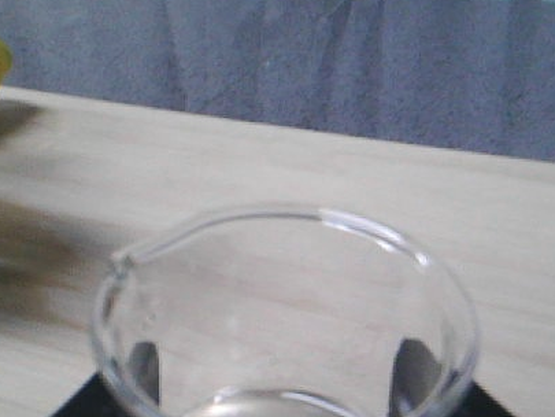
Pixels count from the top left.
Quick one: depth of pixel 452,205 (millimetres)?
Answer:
244 mm
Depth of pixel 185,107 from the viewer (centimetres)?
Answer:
38.6 cm
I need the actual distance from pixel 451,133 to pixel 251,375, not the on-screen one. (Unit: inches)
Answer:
9.7 in
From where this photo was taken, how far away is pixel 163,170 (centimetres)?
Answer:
27.9 cm
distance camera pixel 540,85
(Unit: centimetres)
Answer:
39.2 cm
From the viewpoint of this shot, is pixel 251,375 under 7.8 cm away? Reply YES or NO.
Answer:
NO
